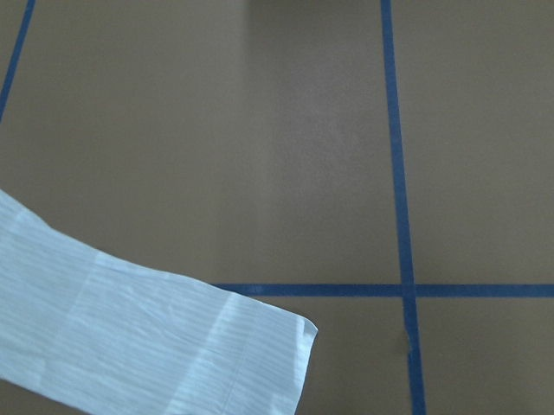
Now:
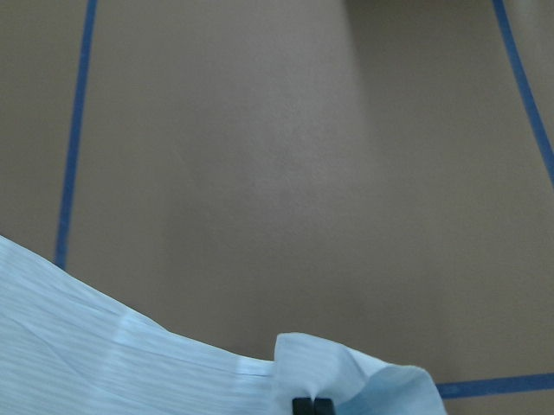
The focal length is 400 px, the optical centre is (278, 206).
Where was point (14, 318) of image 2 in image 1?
out of view
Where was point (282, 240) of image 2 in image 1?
[152, 167]
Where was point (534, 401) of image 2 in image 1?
[325, 306]
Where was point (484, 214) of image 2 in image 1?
[322, 155]
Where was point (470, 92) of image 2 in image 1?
[338, 50]
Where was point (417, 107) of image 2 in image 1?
[288, 62]
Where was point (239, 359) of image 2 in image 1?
[99, 254]
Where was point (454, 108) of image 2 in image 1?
[320, 64]
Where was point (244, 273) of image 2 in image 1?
[117, 190]
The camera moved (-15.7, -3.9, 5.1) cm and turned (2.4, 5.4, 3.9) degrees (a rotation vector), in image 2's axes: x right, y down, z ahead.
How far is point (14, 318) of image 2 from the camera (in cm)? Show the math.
In image 1: out of view, so can't triangulate
Depth by eye ≈ 29.3 cm
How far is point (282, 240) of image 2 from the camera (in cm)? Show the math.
In image 1: (152, 167)
Lens distortion: small
Without the rotation = (152, 167) rotated by (-2.4, -5.4, -3.9) degrees = (108, 193)
Parallax in x = 108 - 282 = -174 px
Pixels from centre = 108 - 278 = -170 px
Depth = (focal length · move right - pixels from centre · move ahead) / parallax = (400 · (-15.7) - (-170) · 5.1) / (-174) = (-6280 - (-867)) / (-174) = -5413 / (-174) = 31.1 cm
